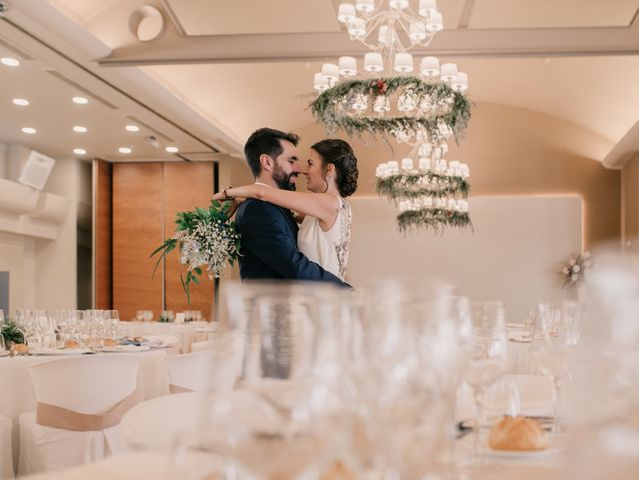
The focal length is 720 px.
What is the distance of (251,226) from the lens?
273 cm

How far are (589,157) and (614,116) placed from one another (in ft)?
3.84

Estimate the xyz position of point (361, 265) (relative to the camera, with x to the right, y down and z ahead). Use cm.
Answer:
(73, 44, 1245)

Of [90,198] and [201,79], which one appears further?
[90,198]

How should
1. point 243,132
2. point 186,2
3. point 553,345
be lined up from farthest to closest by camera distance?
1. point 243,132
2. point 186,2
3. point 553,345

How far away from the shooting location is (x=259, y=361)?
78 cm

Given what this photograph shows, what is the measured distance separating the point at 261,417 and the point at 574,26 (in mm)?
7522

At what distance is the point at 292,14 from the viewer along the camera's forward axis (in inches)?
305

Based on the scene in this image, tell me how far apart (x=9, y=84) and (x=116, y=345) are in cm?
425

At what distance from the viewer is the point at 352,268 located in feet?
41.1

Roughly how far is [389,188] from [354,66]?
11.1 feet

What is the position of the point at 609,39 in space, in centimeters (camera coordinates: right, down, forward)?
(288, -199, 716)

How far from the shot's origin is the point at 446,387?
800 millimetres

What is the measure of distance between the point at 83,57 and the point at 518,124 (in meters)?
7.62

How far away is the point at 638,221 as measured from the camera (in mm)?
10578

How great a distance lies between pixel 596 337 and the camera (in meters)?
1.22

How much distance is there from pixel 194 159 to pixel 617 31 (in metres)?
7.10

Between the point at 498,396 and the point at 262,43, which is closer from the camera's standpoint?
the point at 498,396

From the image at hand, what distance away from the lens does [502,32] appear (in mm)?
7258

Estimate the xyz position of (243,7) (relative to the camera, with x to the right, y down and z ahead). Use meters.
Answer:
(-0.78, -2.38, 7.40)

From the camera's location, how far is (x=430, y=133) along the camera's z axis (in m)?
5.61

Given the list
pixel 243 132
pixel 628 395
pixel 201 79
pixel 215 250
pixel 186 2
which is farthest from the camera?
pixel 243 132

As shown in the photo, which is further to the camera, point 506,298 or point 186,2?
point 506,298
